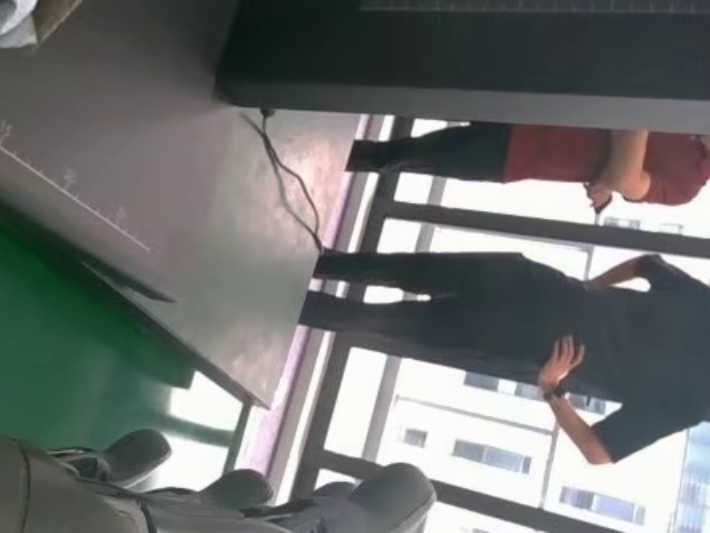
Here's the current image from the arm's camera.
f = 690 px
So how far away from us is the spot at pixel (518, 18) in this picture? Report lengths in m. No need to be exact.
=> 0.44 meters
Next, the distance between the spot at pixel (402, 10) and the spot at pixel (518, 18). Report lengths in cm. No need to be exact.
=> 7 centimeters
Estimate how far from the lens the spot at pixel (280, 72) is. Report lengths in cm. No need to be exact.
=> 47 centimeters
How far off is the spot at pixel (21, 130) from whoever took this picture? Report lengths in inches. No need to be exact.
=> 12 inches
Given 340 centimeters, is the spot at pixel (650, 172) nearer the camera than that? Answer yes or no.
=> yes
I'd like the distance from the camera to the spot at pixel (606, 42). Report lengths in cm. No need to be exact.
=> 42 centimeters
